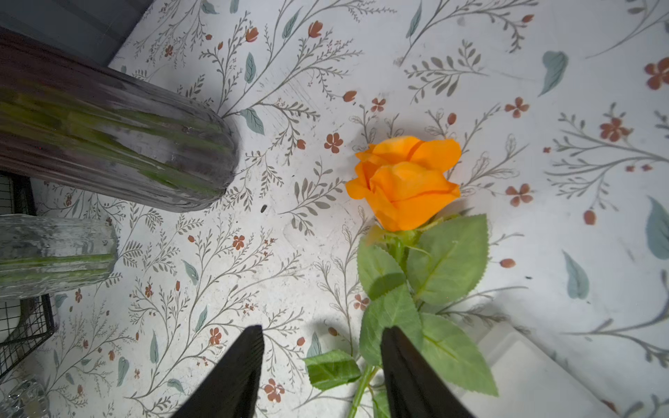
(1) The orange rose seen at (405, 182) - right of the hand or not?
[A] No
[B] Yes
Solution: [B] Yes
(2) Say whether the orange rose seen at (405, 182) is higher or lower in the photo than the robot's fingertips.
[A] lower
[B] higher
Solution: [B] higher
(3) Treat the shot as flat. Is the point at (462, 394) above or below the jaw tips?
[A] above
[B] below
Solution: [B] below
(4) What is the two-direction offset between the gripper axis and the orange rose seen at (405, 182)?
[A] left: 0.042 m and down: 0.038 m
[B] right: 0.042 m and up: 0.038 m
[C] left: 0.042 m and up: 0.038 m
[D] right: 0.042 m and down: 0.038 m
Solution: [B] right: 0.042 m and up: 0.038 m
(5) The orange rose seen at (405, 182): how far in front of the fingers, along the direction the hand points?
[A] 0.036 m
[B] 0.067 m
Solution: [B] 0.067 m
